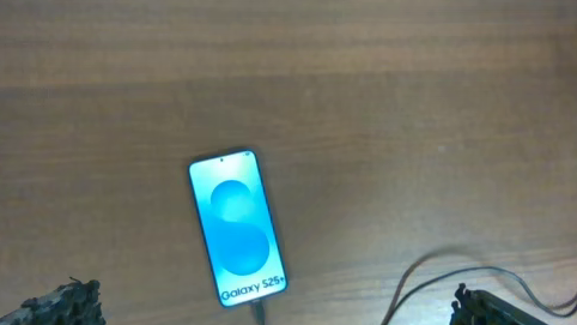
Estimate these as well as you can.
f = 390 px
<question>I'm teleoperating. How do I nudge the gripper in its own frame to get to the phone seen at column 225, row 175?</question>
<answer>left: 6.5 centimetres / down: 11.7 centimetres / forward: 30.4 centimetres</answer>
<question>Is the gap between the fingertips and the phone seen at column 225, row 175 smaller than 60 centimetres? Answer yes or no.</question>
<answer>yes</answer>
